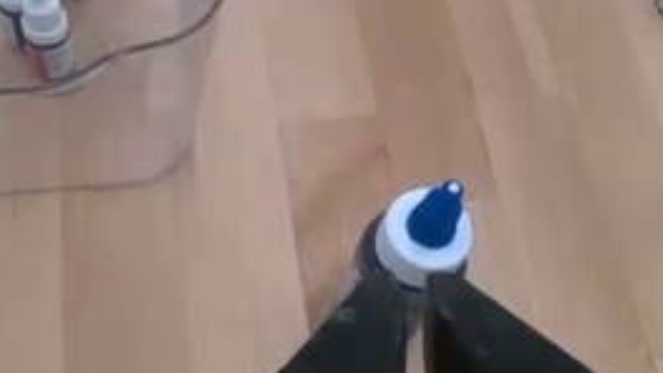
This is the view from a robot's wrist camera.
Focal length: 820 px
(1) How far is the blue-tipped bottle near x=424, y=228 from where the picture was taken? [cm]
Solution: 23.8
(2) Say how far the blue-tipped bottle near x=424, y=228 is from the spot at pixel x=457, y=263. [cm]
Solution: 1.5
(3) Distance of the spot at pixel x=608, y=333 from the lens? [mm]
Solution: 328
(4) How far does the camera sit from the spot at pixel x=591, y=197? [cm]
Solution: 36.0
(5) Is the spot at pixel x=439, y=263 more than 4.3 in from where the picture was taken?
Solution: yes
